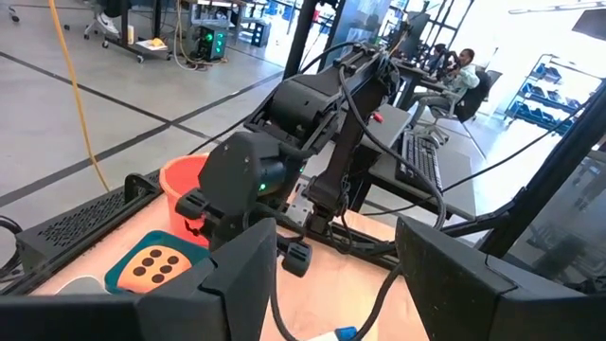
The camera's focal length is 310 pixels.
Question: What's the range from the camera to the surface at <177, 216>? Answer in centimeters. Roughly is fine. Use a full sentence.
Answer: The estimated depth of the surface at <177, 216> from the camera is 56cm.

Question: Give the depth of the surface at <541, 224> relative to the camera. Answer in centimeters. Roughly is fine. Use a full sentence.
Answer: The surface at <541, 224> appears at a camera distance of 145cm.

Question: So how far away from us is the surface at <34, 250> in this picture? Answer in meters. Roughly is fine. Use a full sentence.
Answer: Measured from the camera, the surface at <34, 250> is 0.80m away.

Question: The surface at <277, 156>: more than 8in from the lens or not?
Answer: Yes.

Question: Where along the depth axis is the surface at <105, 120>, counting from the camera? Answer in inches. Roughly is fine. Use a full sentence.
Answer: From the viewpoint of this photo, the surface at <105, 120> is 96in away.

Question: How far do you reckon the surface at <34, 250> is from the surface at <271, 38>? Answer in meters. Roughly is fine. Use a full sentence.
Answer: The direct distance between the surface at <34, 250> and the surface at <271, 38> works out to 5.68m.

